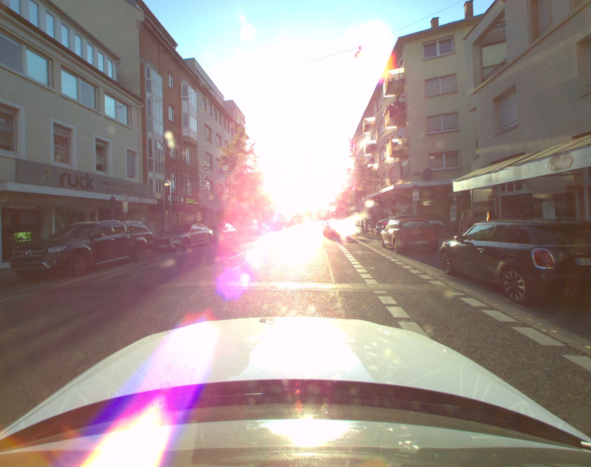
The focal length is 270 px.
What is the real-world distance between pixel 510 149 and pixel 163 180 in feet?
67.9

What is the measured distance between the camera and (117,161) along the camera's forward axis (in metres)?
15.8

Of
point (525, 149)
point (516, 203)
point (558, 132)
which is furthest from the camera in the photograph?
point (516, 203)

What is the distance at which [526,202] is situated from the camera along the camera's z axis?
12.1 meters

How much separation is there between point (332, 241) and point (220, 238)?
8.34 m

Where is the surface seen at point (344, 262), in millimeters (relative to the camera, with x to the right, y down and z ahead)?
(1771, 1024, 10448)

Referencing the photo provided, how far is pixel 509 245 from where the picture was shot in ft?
18.9

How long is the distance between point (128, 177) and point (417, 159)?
72.5 ft

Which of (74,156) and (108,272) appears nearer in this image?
(108,272)

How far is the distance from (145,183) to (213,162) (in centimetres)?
1368

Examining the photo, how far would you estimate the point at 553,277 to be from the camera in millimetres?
4636

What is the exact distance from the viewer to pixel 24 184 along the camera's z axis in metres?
9.41

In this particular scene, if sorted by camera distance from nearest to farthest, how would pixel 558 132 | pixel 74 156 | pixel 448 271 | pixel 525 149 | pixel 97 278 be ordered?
1. pixel 448 271
2. pixel 97 278
3. pixel 558 132
4. pixel 525 149
5. pixel 74 156

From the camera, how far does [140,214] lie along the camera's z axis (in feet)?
58.6

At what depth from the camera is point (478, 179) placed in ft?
39.0

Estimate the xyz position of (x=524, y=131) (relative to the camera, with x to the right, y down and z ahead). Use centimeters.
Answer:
(875, -388, 1090)

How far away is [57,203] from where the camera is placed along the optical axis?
37.6ft

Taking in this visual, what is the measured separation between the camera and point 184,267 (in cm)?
994

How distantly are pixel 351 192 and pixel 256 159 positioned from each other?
394 inches

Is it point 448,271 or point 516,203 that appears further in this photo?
point 516,203

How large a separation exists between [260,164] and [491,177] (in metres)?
20.2

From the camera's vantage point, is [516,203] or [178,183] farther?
[178,183]

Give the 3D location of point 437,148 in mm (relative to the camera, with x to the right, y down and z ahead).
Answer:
(11458, -6830, 22708)
